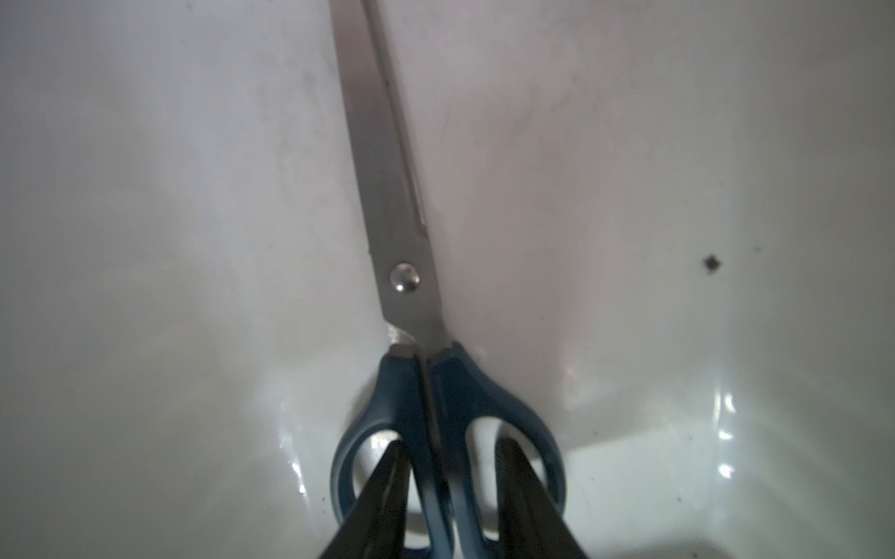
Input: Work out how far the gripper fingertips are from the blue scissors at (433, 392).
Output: about 2.1cm
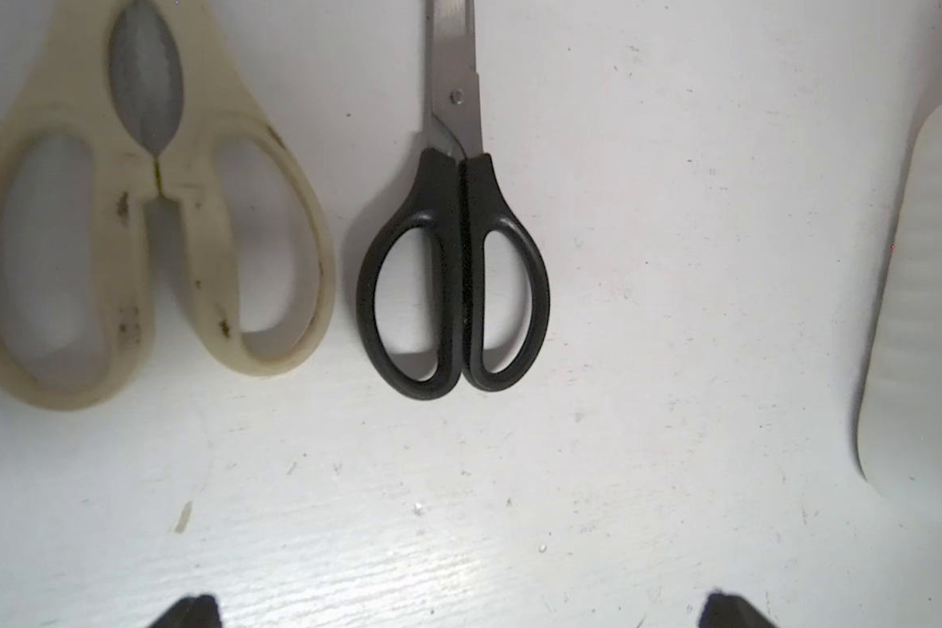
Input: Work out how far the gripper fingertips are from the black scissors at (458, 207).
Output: about 11.1cm
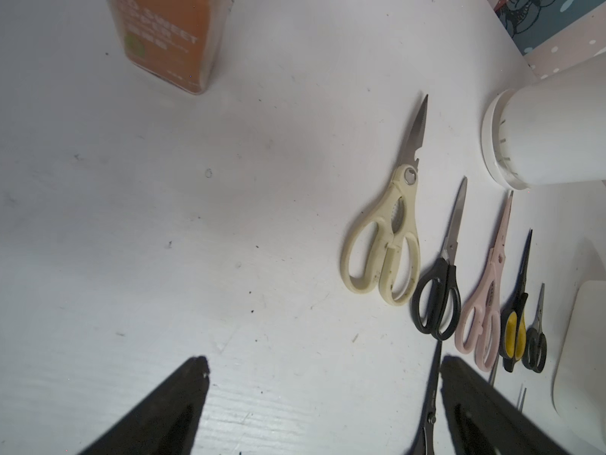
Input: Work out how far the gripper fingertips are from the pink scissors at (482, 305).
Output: about 27.4cm
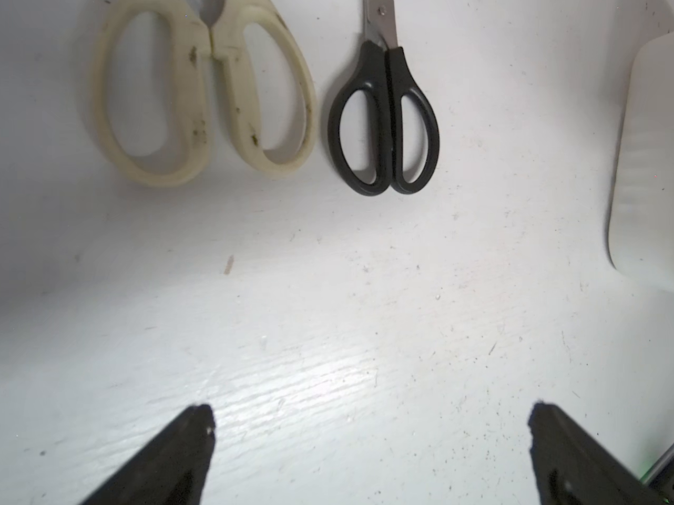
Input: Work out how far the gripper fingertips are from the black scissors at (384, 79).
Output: about 14.6cm
